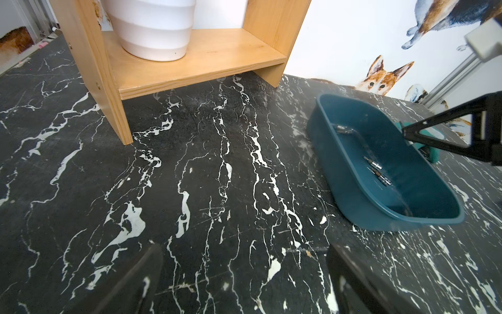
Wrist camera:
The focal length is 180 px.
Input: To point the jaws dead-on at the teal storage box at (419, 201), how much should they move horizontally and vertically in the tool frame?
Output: Right: 11 inches; down: 4 inches
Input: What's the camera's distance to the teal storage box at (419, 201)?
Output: 11 inches
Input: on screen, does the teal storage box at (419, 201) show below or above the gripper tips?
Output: Above
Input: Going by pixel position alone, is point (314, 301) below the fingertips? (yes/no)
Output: Yes
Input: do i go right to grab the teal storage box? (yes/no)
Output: Yes
